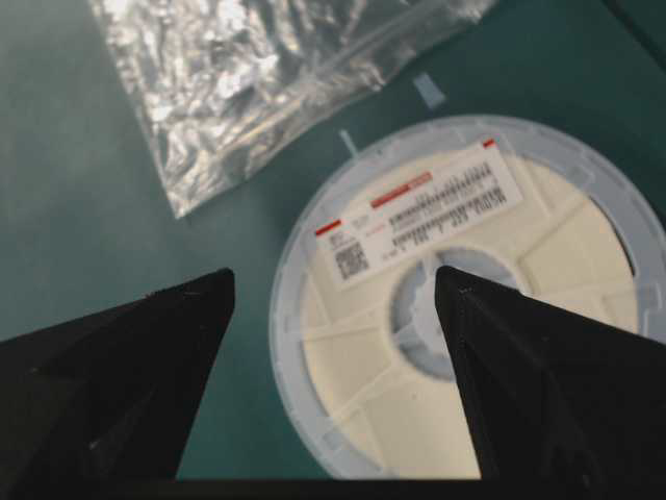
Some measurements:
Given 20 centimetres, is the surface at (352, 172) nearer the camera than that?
no
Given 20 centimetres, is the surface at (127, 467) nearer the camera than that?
yes
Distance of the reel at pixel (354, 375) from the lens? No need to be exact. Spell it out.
thirty centimetres
